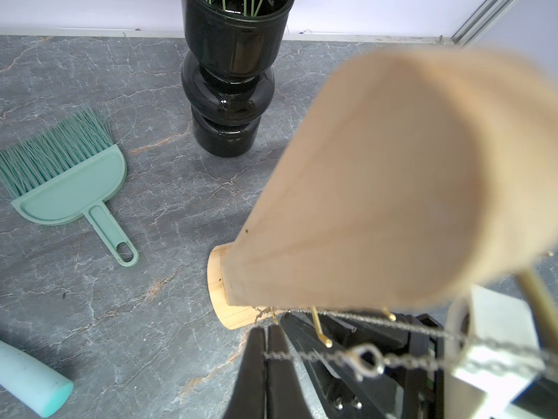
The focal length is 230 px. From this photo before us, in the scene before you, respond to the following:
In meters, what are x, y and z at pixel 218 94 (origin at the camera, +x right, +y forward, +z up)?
(-0.063, 0.238, 0.111)

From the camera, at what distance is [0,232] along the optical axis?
0.751ft

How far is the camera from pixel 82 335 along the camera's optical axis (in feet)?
0.734

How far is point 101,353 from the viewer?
224 mm

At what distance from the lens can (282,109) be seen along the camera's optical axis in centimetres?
38.5

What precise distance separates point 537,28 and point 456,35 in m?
0.141

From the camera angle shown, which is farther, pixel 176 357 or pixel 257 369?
pixel 176 357

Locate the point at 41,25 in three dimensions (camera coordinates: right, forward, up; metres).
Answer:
(-0.352, 0.315, 0.254)

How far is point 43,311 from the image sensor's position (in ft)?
0.722

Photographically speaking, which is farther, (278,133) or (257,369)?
(278,133)

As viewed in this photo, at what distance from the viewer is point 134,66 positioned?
1.099 feet

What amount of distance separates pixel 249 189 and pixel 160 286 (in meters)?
0.158

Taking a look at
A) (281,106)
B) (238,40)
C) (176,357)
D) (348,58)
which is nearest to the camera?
(238,40)

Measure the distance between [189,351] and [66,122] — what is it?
0.301 metres

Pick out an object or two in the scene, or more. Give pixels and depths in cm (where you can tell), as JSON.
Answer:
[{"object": "green hand brush", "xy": [67, 181], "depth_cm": 25.6}, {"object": "necklace", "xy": [321, 356]}]

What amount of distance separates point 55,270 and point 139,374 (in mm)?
136

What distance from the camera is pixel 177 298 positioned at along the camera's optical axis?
0.848 ft

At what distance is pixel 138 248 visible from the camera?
0.262 metres
